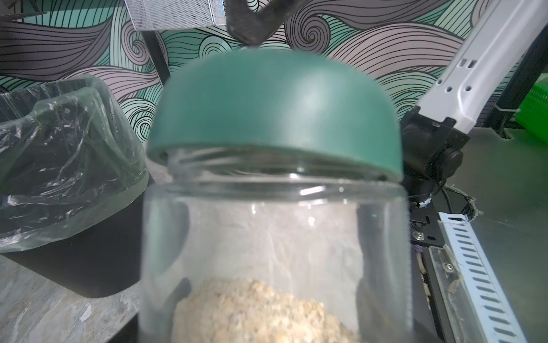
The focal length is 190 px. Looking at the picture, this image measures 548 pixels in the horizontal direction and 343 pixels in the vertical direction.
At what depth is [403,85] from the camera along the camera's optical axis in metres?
0.542

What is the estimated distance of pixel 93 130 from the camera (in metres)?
0.209

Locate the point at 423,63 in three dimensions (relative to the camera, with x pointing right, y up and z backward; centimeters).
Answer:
(40.2, 27.4, -50.5)

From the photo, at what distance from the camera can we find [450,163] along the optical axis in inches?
10.30

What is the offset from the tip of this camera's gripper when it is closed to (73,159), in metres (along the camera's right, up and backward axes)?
(-0.202, 0.066, -0.101)

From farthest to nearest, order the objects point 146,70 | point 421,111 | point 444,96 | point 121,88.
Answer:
point 146,70 → point 121,88 → point 421,111 → point 444,96

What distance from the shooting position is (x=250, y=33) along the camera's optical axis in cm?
8.5

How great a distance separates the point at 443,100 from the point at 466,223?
0.665 ft

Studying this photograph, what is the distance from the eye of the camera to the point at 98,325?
0.887 feet

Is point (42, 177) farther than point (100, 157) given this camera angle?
No

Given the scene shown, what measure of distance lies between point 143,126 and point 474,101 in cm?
83.1

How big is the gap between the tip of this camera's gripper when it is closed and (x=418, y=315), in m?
0.252

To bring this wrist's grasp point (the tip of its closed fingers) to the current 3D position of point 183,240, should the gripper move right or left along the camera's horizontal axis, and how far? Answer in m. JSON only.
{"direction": "left", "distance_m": 0.023}

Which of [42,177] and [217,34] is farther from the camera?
[217,34]

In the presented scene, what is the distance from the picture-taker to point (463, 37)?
18.08 inches

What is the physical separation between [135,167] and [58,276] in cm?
17.1

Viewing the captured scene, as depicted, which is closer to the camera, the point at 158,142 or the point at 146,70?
the point at 158,142

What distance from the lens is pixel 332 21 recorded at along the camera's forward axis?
49.2 centimetres

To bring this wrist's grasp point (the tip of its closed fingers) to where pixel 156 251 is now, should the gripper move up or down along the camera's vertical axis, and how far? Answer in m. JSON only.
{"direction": "up", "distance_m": 0.031}

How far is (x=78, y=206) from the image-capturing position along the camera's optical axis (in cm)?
20.4

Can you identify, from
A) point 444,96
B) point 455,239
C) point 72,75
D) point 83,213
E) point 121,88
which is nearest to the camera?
point 83,213

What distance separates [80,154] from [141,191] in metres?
0.081

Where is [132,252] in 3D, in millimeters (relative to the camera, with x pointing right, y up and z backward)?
(-203, -106, -281)

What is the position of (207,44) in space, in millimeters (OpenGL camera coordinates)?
(-204, 392, -618)

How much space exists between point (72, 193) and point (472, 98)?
1.527ft

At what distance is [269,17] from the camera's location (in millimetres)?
87

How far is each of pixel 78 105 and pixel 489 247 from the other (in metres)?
0.560
